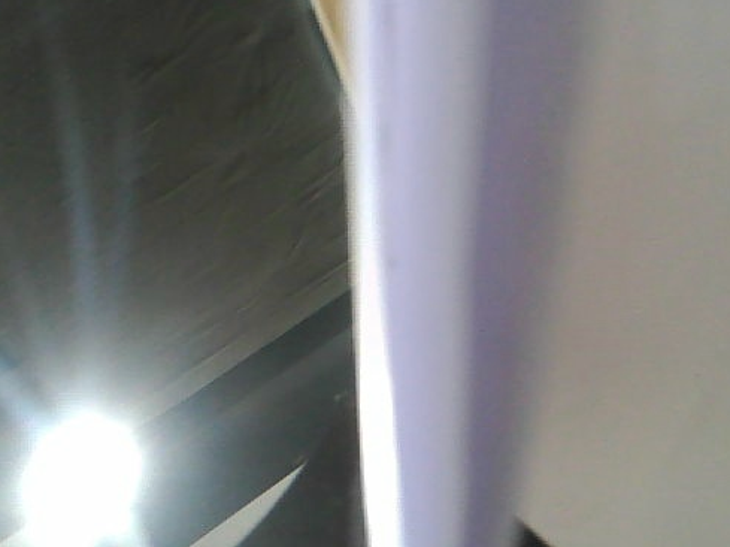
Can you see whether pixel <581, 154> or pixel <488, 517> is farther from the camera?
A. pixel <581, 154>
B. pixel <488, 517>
A. pixel <581, 154>
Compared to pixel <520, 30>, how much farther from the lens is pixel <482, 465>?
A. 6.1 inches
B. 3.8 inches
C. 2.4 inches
A. 6.1 inches
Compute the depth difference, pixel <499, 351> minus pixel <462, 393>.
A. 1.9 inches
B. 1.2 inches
A. 1.9 inches
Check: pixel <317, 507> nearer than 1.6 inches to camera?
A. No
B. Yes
A. No
